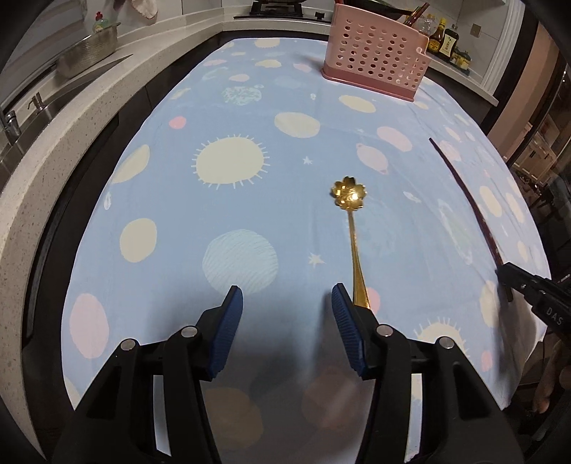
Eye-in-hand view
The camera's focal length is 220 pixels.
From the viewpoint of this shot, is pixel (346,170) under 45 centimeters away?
Yes.
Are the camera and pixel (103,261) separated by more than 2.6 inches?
Yes.
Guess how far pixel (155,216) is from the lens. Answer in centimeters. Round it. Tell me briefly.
Pixel (155,216) appears at a camera distance of 15 centimeters.
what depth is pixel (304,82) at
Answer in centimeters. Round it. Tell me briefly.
The depth of pixel (304,82) is 28 centimeters.
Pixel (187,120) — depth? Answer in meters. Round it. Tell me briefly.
Pixel (187,120) sits 0.21 meters from the camera.
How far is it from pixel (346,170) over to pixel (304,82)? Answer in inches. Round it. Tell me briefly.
Going straight from pixel (346,170) to pixel (304,82) covers 8 inches.
